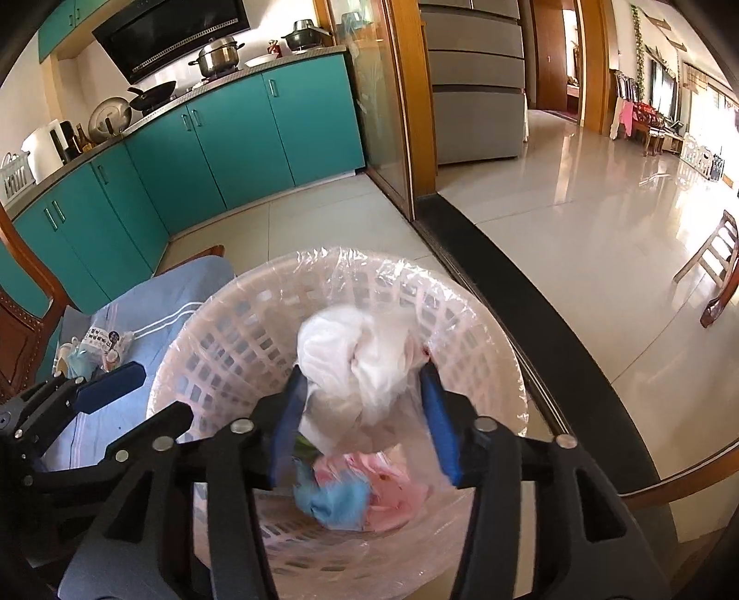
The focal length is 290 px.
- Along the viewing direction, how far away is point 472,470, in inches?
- Somewhere near 2.5 inches.
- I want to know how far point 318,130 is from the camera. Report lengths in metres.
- 1.332 metres, roughly.
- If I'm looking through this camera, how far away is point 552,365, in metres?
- Somewhere near 0.613 metres.
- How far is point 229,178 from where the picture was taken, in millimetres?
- Depth: 1354 millimetres.
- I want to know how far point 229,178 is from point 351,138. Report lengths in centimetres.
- About 72.0 centimetres.
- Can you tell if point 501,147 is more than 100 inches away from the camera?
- Nope.
